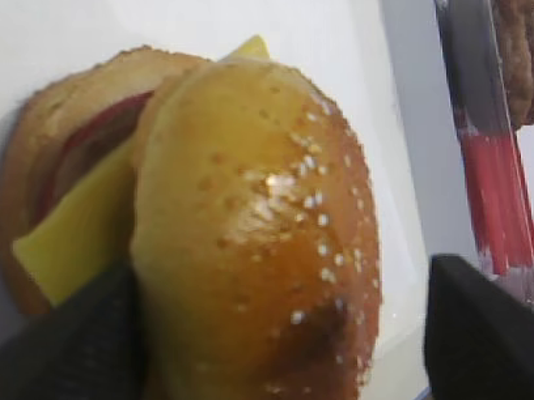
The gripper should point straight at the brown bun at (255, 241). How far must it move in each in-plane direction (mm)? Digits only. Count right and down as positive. [-6, -20]
